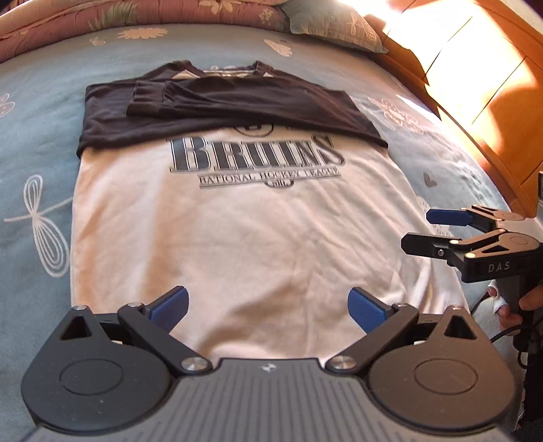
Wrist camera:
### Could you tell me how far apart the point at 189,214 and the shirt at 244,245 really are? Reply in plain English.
~0.059m

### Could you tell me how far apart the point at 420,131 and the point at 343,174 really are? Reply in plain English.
~0.401m

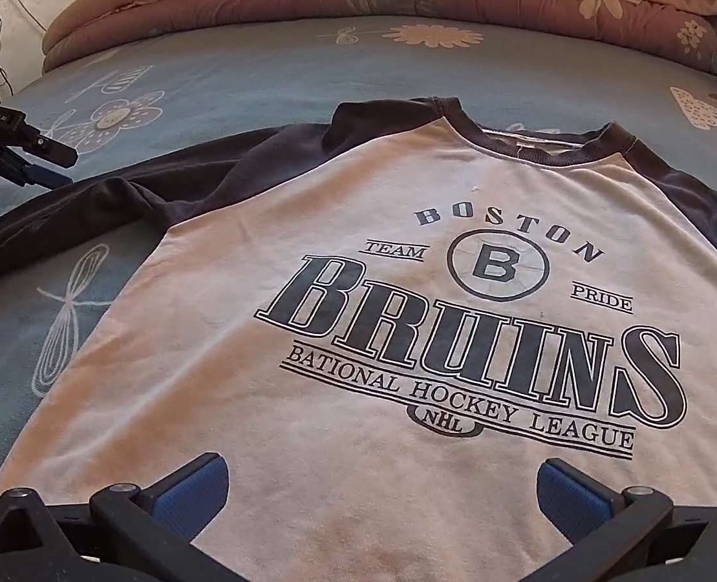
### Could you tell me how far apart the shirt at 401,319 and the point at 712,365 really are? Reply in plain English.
~0.177m

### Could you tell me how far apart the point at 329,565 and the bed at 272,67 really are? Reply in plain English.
~0.616m

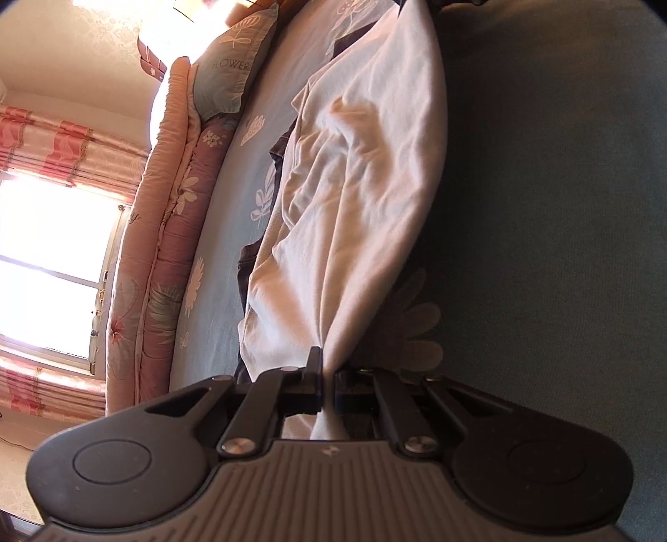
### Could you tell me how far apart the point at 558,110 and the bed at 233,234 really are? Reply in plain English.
~0.501m

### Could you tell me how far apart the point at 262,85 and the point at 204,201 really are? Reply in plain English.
~0.363m

